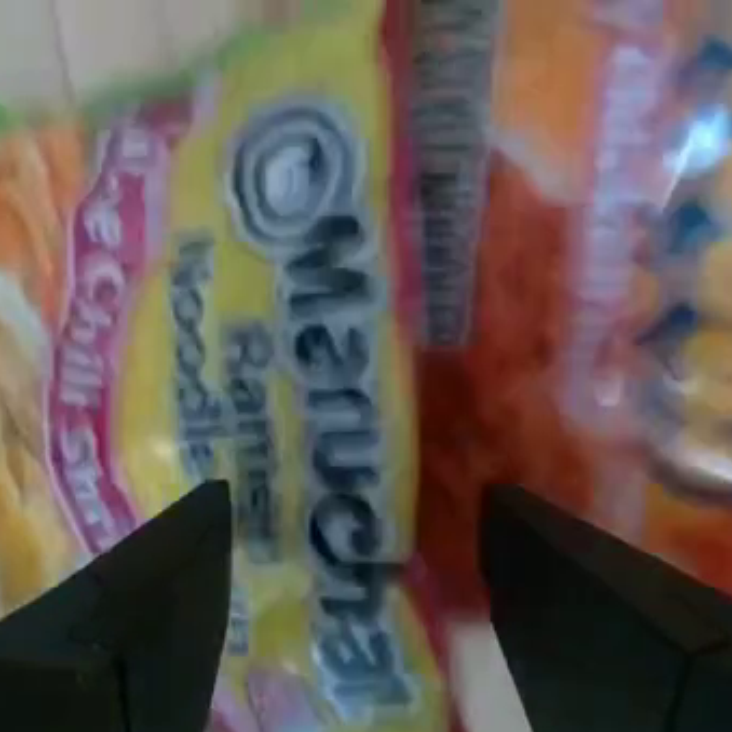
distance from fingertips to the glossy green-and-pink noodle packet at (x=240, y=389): 2.6cm
